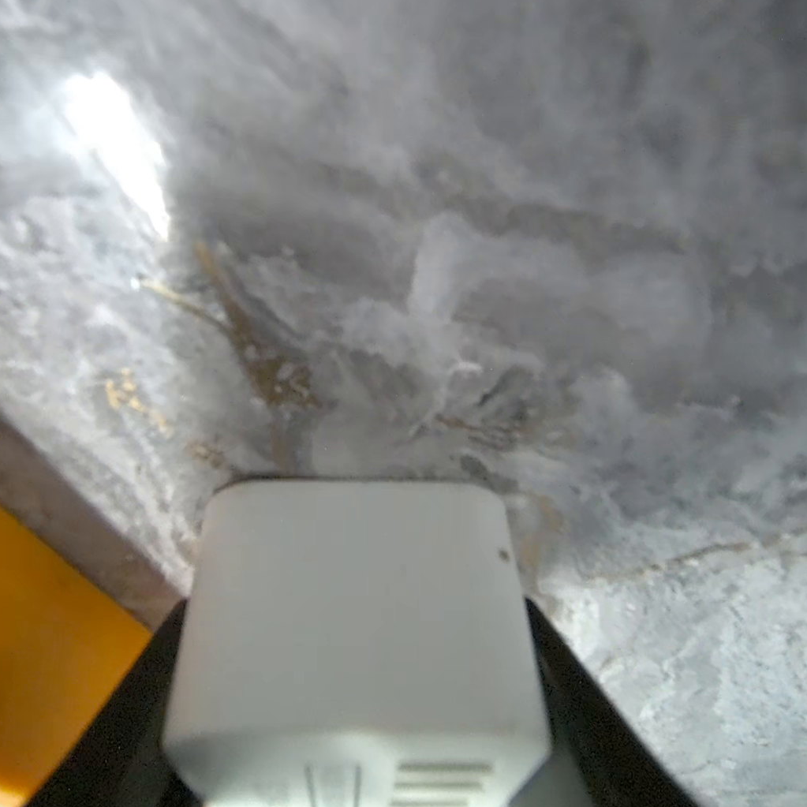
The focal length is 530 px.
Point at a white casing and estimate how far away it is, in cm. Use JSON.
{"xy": [360, 715], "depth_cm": 6.2}
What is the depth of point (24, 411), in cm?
7.4
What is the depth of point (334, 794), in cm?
7.4
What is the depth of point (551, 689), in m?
0.078
